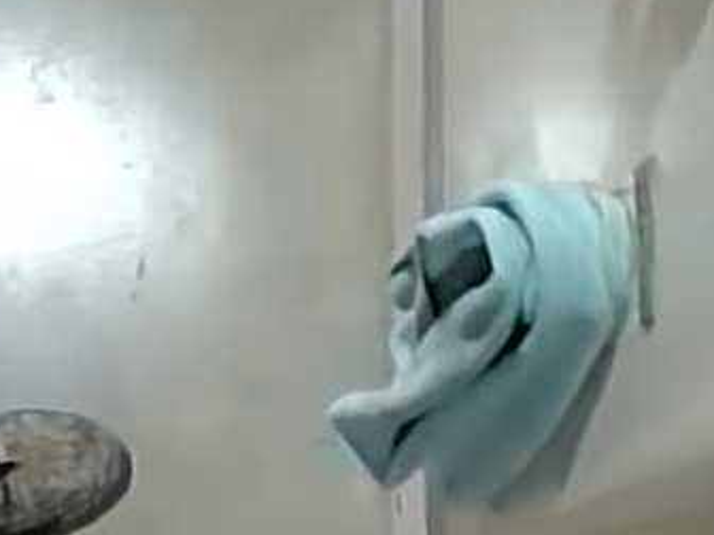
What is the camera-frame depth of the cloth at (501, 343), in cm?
73.8
